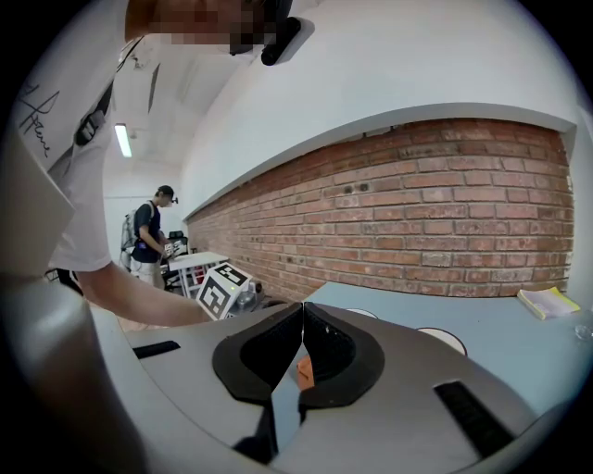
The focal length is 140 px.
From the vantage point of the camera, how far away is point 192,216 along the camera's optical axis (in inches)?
101.55

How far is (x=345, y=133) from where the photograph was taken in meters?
0.481

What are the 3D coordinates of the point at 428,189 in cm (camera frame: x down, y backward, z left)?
(-16.9, -39.1, -45.2)

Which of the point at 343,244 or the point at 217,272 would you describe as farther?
the point at 343,244

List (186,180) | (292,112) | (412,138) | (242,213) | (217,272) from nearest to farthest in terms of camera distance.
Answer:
(217,272), (412,138), (292,112), (242,213), (186,180)

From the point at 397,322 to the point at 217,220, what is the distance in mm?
1871

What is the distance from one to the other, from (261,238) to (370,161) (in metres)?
0.825

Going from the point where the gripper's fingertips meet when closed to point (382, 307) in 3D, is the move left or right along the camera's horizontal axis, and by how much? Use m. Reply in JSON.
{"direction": "right", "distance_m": 0.281}

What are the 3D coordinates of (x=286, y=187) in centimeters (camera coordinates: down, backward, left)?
(-28.8, -80.0, 9.5)

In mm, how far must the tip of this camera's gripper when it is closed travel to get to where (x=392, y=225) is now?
528

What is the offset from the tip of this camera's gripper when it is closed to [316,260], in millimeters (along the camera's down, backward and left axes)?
(75, -616, -78)

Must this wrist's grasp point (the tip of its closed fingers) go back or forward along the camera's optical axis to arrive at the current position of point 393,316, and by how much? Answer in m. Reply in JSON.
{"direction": "forward", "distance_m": 0.257}

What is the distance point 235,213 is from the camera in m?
1.222

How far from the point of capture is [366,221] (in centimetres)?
55.1

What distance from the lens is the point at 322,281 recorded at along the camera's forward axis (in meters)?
0.712

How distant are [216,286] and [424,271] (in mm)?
637

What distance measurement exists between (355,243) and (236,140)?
1.110 metres

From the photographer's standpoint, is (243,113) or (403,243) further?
(243,113)

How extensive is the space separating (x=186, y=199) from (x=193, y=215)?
35.2 cm

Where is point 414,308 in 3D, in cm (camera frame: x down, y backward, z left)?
(24.6, -36.7, -37.7)

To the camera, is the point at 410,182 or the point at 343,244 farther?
the point at 343,244

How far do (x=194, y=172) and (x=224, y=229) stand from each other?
1379mm

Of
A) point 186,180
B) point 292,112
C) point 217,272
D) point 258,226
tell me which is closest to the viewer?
point 217,272

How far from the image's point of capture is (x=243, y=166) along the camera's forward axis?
0.848m

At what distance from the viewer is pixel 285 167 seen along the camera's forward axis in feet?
2.591

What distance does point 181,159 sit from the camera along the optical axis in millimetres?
2771

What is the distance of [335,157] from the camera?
1.959 ft
